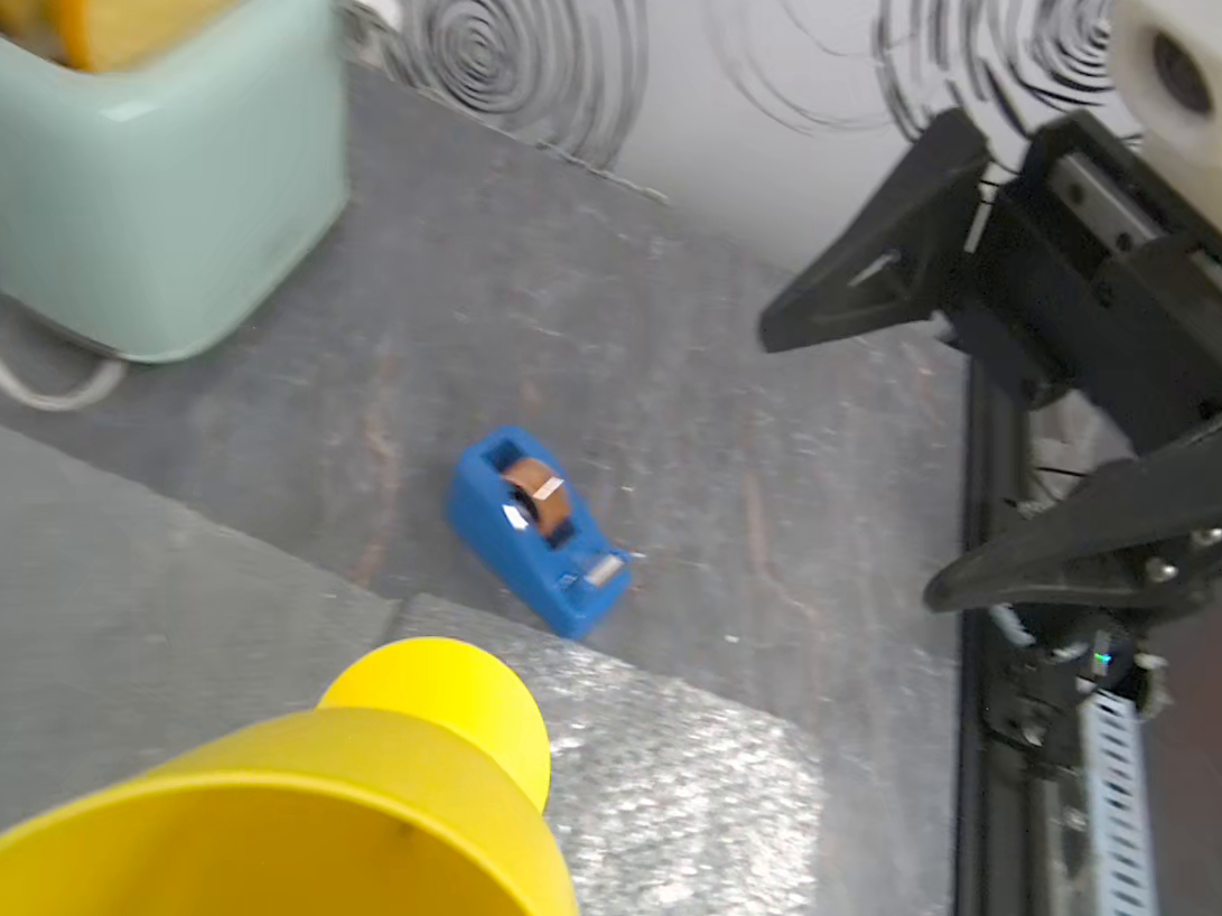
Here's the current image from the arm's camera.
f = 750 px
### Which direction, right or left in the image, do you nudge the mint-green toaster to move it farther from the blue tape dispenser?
left

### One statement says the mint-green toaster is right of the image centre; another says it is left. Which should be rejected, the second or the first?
the first

